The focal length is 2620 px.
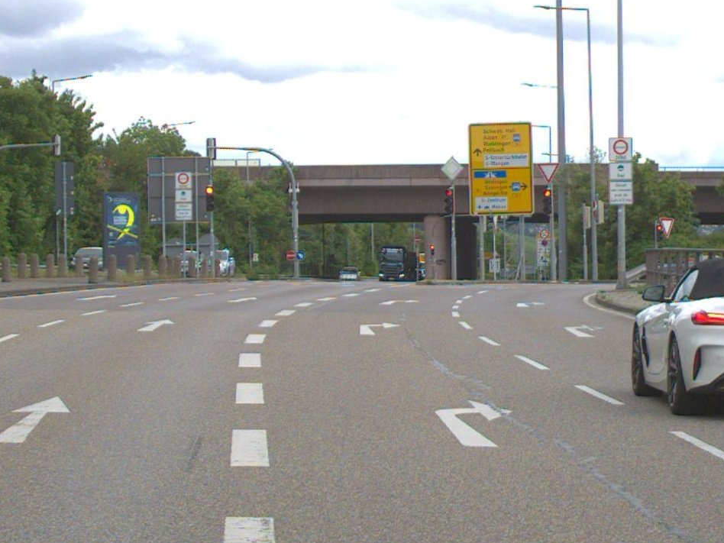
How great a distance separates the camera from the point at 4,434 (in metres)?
19.0

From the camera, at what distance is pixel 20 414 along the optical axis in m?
20.8

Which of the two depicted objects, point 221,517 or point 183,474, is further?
point 183,474

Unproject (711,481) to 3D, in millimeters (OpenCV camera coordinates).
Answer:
(2150, 1285, 16061)

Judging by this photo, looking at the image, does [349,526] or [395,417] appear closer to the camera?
[349,526]

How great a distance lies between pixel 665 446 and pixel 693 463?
61.6 inches

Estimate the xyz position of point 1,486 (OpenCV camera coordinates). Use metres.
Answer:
(-2.09, 1.24, 15.27)

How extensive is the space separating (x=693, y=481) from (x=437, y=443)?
3042 millimetres

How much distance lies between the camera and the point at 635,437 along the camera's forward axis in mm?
19269

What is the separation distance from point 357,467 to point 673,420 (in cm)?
518

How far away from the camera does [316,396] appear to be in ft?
77.2

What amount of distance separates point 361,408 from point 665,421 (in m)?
2.69

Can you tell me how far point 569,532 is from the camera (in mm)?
13240

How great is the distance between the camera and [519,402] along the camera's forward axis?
76.4ft

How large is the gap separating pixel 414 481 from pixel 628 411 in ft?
20.6

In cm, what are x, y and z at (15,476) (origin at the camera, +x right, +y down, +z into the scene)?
(-209, 123, 1589)

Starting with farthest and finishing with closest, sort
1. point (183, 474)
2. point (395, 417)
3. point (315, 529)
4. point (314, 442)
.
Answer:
point (395, 417) > point (314, 442) > point (183, 474) > point (315, 529)

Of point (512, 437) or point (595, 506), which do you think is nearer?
point (595, 506)

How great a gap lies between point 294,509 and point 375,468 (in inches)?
106

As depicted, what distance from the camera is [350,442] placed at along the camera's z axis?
1877cm

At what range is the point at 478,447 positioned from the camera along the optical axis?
1835 cm

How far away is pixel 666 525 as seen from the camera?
1366 cm

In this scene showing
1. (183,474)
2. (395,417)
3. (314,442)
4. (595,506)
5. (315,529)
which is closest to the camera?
(315,529)
